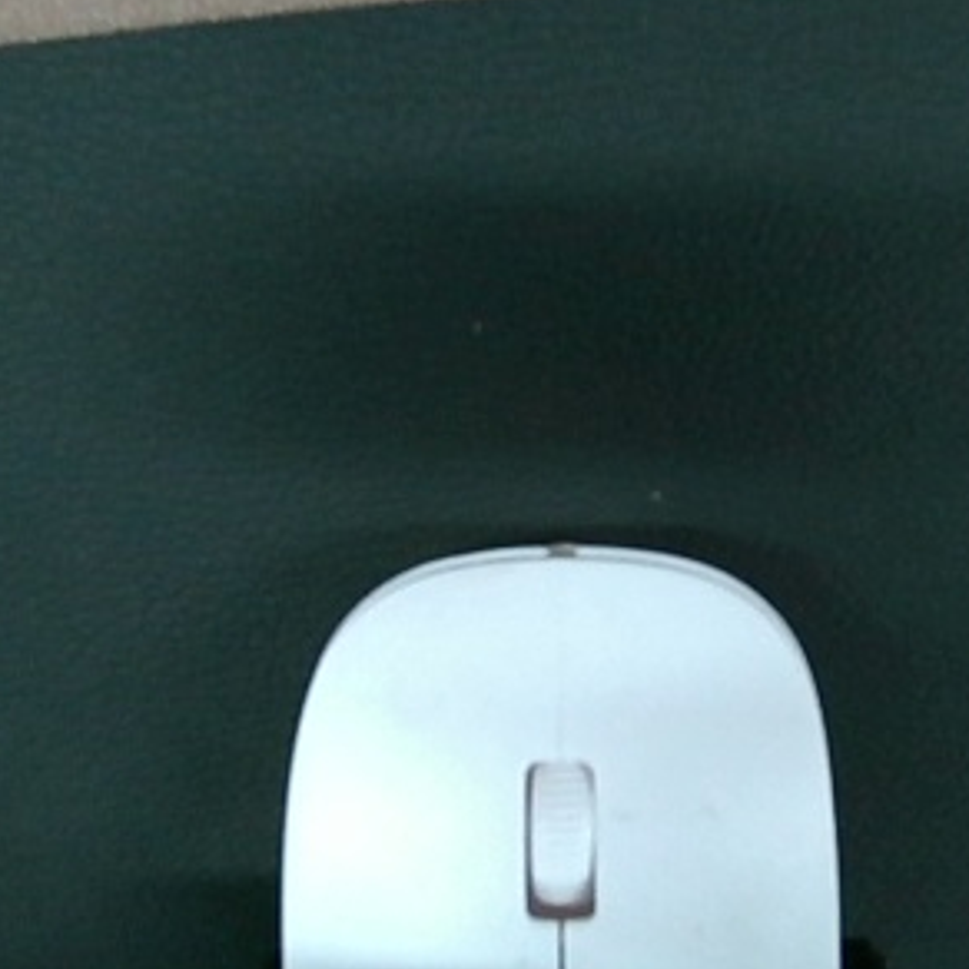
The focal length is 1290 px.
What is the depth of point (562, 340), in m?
0.152
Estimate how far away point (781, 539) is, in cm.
16.1
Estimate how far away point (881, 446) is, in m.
0.159
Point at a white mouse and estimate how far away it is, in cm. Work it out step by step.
Position in the image: (562, 934)
Endpoints: (283, 944), (837, 944)
Span in pixels = 837 - 283 = 554 px
Real span: about 5.5 cm
Depth = focal length * real span / span in pixels = 1290 * 5.5 / 554 = 12.8 cm
